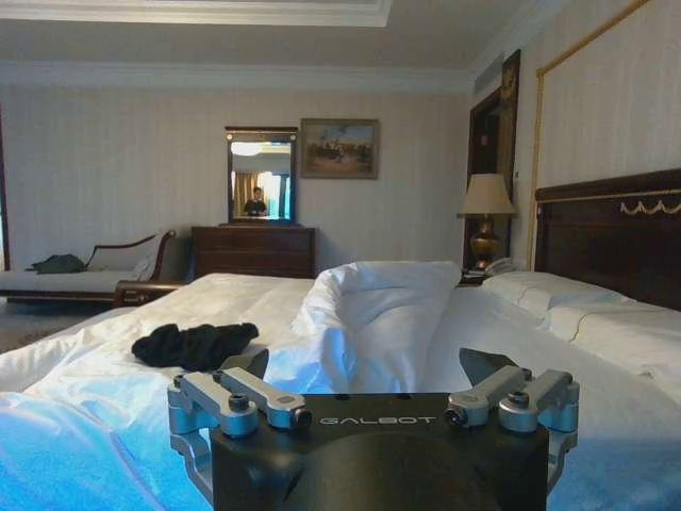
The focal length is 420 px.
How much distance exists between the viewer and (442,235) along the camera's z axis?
4.410m

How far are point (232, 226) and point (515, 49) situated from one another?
2.777m

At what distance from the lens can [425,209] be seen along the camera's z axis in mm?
4384

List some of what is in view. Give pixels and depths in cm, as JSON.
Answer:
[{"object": "duvet", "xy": [371, 319], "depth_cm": 117.0}, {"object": "T-shirt", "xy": [195, 344], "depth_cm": 106.0}]

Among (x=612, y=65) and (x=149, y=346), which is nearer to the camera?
(x=149, y=346)

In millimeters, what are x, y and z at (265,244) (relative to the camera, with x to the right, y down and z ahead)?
(-715, -152, 3928)

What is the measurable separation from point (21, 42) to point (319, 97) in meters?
2.676

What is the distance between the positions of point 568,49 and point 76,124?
4.472 meters

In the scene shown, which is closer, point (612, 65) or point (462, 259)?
point (612, 65)

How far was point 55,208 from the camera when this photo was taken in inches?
172.30

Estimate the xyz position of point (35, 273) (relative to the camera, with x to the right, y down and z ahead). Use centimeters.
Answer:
(-287.5, 11.8, 390.6)

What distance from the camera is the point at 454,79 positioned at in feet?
13.920

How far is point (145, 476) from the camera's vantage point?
81.2 cm

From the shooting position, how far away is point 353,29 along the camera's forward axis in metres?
3.343

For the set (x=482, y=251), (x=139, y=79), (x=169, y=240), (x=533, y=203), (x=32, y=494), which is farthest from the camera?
(x=139, y=79)

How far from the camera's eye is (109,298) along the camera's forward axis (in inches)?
147.27

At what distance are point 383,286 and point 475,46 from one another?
3180 millimetres

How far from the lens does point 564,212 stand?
2355 mm
